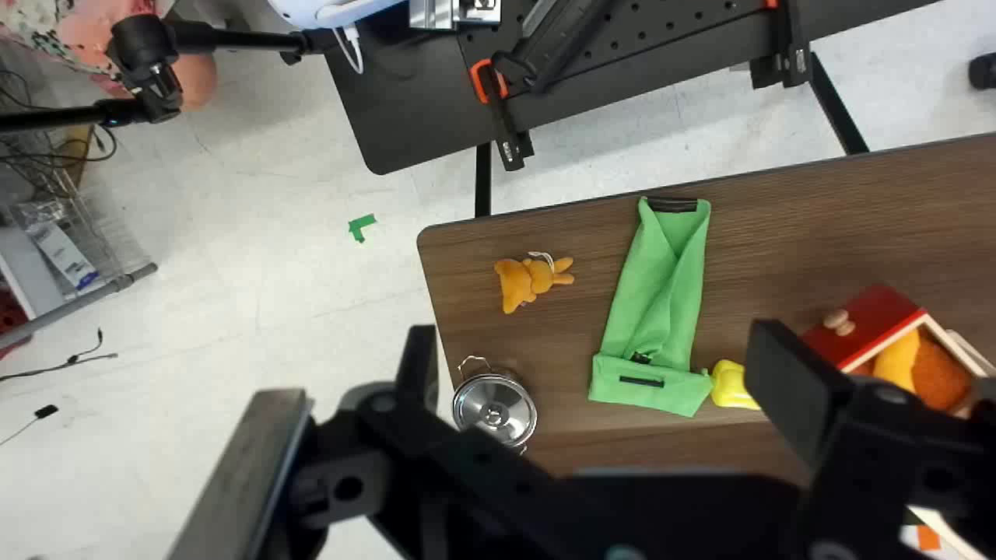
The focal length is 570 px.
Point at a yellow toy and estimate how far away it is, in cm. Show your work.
Position in the image: (527, 277)
Edge pixels: (501, 287), (563, 271)
Span in pixels = √((563 − 501)² + (287 − 271)²) = 64 px
Real span ≈ 7.4 cm
Depth = focal length × real span ÷ span in pixels = 570 × 7.4 ÷ 64 = 65.9 cm
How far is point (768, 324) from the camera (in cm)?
15.2
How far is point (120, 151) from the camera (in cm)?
155.0
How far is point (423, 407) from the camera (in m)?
0.116
